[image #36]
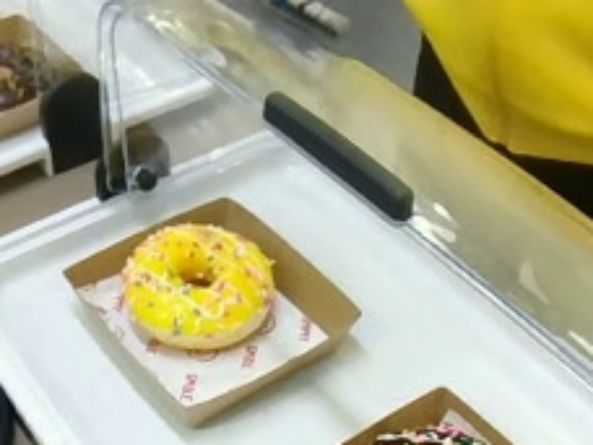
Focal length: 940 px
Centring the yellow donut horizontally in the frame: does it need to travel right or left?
Right
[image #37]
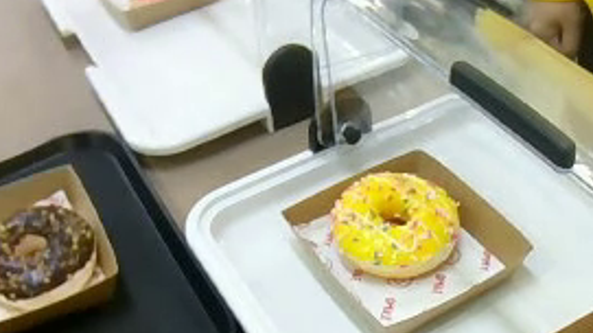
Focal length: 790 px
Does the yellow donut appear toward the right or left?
Right
